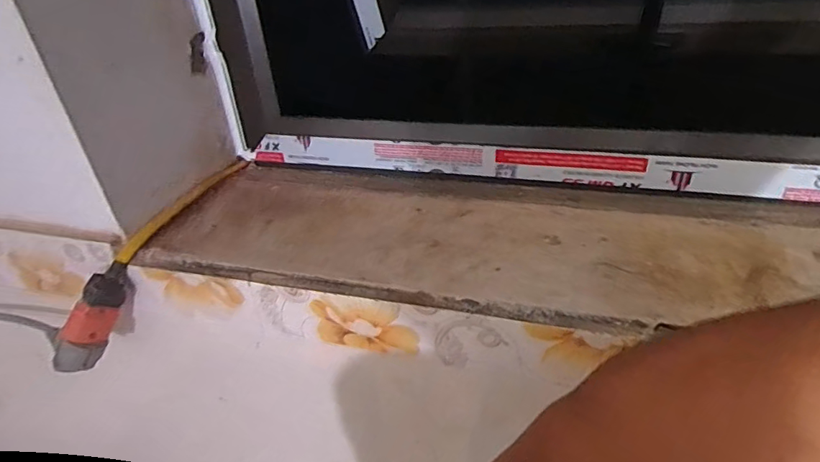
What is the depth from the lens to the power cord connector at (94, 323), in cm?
41.2
